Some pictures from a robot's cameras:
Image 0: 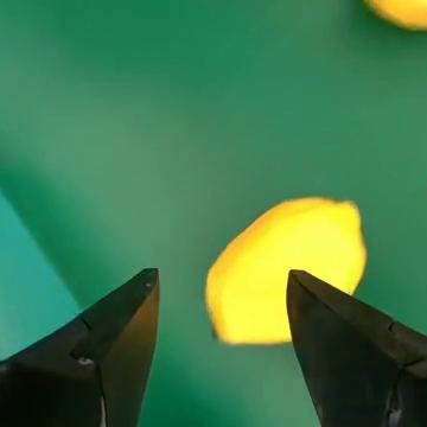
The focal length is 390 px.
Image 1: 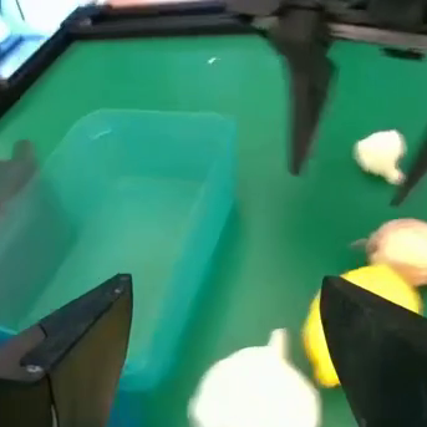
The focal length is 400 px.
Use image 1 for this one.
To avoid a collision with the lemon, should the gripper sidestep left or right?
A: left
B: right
A: left
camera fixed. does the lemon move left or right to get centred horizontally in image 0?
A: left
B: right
A: left
